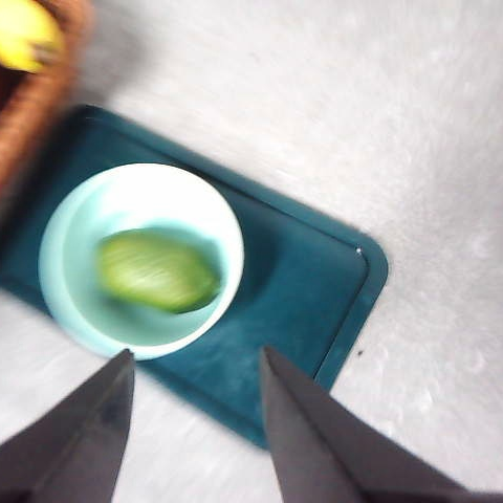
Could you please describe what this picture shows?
A gripper's two dark fingers are above a dark teal tray holding a pale bowl with a blurry green item in it, with part of a brown basket holding something yellow at the top left, all on a light grey surface.
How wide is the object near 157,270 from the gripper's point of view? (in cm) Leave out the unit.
4.4
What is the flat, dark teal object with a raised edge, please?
A tray.
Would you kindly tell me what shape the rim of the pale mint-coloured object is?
Its rim is round.
